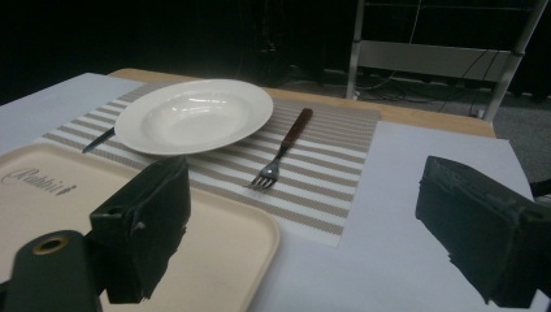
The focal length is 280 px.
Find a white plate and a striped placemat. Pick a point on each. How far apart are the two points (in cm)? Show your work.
White plate: at (194, 115), depth ≈ 44.0 cm
Striped placemat: at (325, 176), depth ≈ 32.3 cm
Offset across the image ≈ 20.3 cm
Depth offset = 44.0 - 32.3 = 11.7 cm
Straight-line distance = √(offset across the image² + depth offset²) = √(20.3² + 11.7²) = 23.4 cm
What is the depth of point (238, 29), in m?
1.527
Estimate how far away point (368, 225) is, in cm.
26.4
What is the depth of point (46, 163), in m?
0.359
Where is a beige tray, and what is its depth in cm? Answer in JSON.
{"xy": [59, 195], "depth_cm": 30.9}
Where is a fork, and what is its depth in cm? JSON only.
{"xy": [281, 150], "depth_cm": 36.1}
